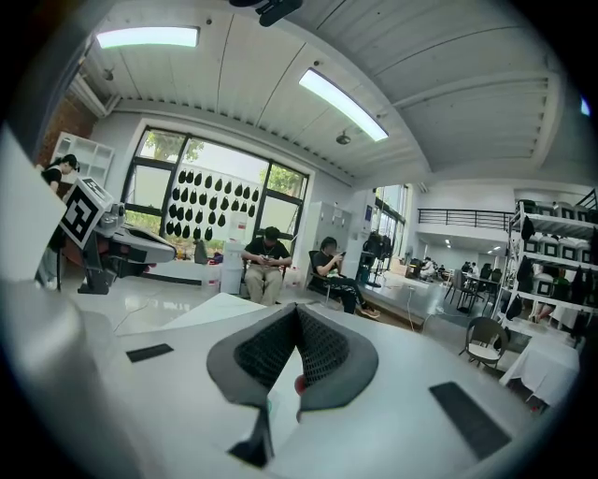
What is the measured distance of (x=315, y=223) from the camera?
8.621 ft

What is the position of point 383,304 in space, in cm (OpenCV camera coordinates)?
(158.4, 129.4, 227.1)

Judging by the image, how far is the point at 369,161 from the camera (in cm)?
250.0

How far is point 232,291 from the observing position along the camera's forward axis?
6.707 feet

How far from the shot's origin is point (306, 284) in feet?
8.487

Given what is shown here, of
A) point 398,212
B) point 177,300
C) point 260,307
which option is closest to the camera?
point 260,307

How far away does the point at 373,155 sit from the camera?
7.486ft

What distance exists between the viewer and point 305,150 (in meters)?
2.612

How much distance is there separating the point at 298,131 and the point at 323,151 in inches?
27.01

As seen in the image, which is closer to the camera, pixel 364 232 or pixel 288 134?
pixel 288 134

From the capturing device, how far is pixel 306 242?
2.738 metres

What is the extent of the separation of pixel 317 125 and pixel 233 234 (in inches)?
84.71

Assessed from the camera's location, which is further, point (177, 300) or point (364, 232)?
point (364, 232)

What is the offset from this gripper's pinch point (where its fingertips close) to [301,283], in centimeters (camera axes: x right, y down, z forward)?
(4.6, 88.8, 256.2)

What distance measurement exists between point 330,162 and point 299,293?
2850 millimetres

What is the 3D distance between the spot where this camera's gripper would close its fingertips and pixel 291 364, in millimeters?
441

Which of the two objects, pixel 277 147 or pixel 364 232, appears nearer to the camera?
pixel 277 147

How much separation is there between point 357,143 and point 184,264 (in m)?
3.513

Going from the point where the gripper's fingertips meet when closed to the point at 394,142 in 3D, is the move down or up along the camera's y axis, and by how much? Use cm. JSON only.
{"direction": "up", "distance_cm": 154.0}

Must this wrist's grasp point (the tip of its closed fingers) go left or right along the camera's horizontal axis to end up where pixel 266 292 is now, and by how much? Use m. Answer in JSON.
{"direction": "left", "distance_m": 0.395}

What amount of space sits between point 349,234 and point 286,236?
1.592 m

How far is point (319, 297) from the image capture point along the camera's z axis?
2541mm

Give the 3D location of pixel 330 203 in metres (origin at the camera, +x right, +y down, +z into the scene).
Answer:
(0.724, -0.755, 3.214)

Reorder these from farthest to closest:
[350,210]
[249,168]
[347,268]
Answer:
[350,210] > [347,268] > [249,168]

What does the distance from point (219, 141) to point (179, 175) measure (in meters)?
0.952

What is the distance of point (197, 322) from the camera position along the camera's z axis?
0.424 metres

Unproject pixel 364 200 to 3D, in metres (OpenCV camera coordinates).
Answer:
(1.913, -1.024, 3.842)
